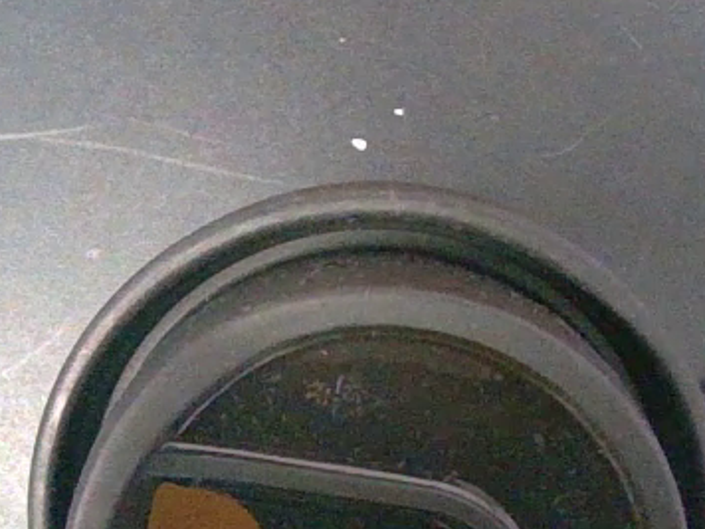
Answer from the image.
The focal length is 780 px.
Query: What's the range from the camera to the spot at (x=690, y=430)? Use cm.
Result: About 9.5 cm
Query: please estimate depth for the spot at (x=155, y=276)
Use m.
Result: About 0.097 m
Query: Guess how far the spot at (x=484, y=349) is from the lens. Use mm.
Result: About 81 mm
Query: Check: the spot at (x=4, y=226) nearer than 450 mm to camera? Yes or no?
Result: Yes
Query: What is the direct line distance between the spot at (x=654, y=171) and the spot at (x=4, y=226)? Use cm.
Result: About 22.6 cm
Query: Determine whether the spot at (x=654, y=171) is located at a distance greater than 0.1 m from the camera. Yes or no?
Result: Yes
